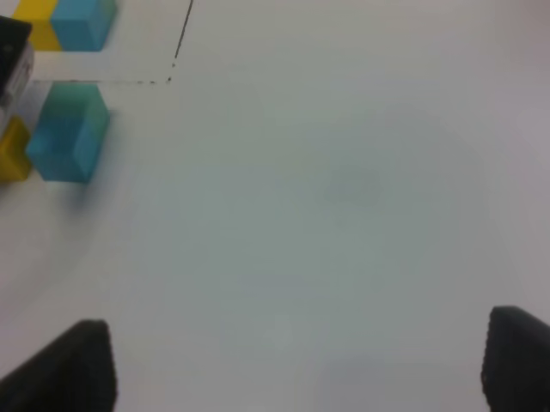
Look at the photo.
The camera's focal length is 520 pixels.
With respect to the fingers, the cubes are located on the left.
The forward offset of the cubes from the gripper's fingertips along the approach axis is 0.317 m.
